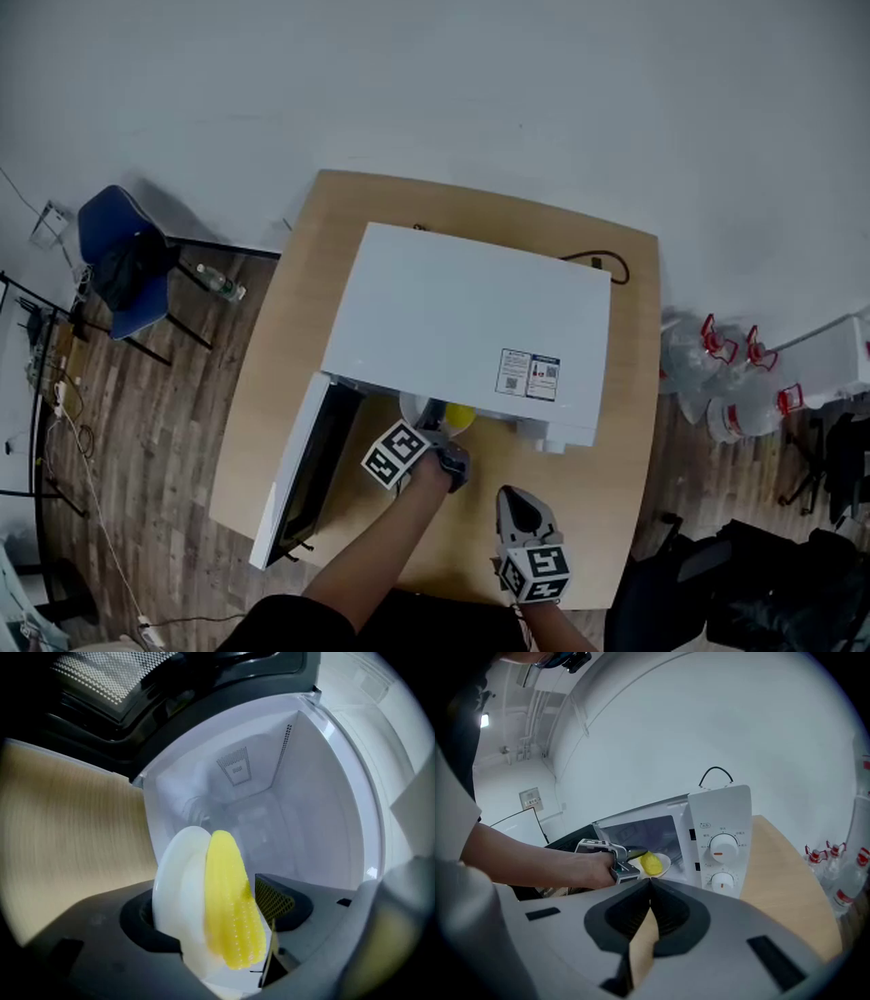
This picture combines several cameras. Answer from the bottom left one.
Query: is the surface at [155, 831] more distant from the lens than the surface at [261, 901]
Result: Yes.
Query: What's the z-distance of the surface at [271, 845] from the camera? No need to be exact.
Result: I'd estimate 29 centimeters.
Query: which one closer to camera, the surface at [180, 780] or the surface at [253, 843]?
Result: The surface at [180, 780] is nearer.
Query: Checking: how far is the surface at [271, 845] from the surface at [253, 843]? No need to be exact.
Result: Roughly 6 centimeters in a straight line.
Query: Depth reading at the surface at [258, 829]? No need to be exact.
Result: Maybe 30 centimeters.
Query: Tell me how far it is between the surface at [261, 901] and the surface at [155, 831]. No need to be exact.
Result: About 13 centimeters, straight-line.
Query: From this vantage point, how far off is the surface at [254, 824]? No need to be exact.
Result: It's roughly 30 centimeters from the lens.
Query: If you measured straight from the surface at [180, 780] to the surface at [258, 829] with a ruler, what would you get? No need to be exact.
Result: Around 26 centimeters.
